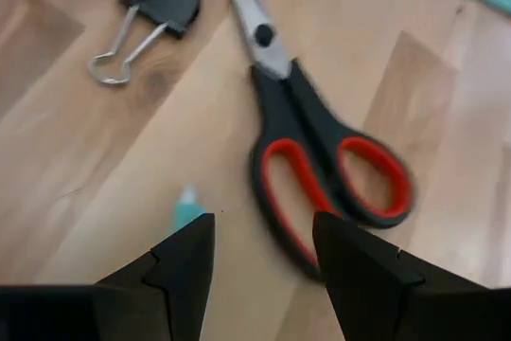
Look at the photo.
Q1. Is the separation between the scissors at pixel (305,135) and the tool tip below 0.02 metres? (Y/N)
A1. N

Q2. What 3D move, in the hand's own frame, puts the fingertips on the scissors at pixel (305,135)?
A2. right: 0.019 metres / up: 0.024 metres / forward: 0.038 metres

